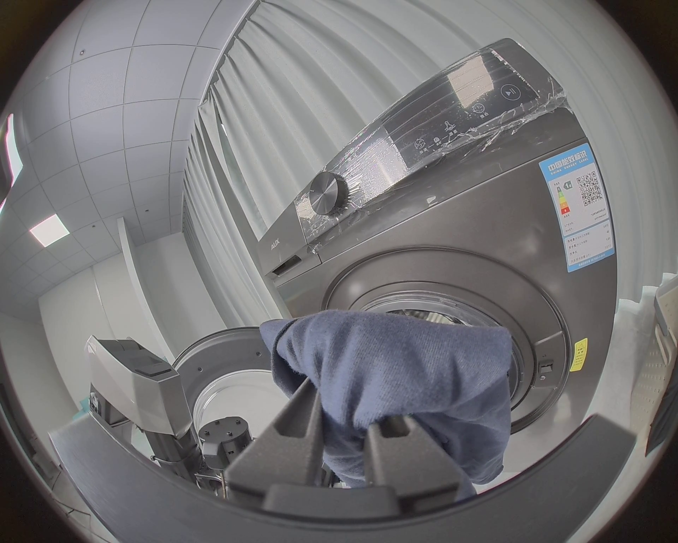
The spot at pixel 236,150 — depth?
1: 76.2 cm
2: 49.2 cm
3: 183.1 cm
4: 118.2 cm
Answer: 4
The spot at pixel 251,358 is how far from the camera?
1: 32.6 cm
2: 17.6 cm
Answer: 1
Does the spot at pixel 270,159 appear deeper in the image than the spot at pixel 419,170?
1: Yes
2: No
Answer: 1
